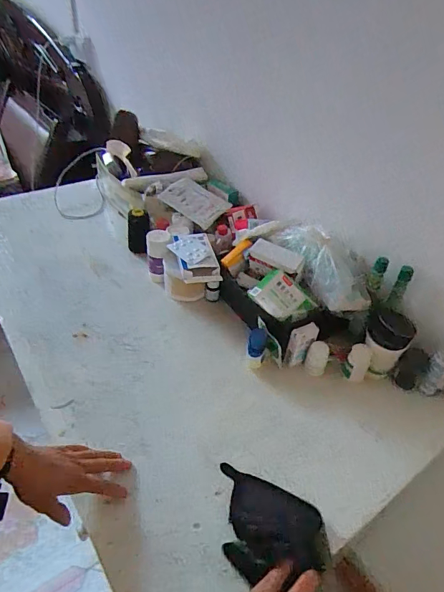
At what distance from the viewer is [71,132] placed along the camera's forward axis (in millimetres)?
1750

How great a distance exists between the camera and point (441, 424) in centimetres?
64.7

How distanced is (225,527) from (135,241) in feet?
2.255

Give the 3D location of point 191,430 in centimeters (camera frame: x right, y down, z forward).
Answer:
(-4.8, 21.1, 63.3)

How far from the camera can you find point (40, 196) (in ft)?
3.927

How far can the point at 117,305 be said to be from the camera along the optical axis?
0.862 meters

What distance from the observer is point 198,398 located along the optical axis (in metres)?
0.680

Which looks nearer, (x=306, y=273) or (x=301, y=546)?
(x=301, y=546)

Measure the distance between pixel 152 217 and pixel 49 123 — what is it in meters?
1.207

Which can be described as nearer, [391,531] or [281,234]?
[281,234]

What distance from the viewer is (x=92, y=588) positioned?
1.111 metres

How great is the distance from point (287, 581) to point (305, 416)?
0.251m

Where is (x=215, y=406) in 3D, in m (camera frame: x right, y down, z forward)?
(-0.010, 0.183, 0.666)

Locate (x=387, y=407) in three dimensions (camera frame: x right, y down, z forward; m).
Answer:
(0.280, 0.188, 0.680)

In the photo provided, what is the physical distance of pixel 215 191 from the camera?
101.4 cm

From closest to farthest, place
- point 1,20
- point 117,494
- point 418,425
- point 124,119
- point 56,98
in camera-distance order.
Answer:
point 117,494 → point 418,425 → point 124,119 → point 56,98 → point 1,20

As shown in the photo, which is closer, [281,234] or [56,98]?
[281,234]

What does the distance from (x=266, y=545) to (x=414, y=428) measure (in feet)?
1.029

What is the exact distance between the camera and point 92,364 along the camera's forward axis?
0.725 meters

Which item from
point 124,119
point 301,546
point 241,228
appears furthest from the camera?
point 124,119

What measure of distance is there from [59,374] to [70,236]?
1.618 feet

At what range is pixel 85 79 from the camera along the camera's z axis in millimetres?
1537

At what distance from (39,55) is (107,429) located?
1.818 m
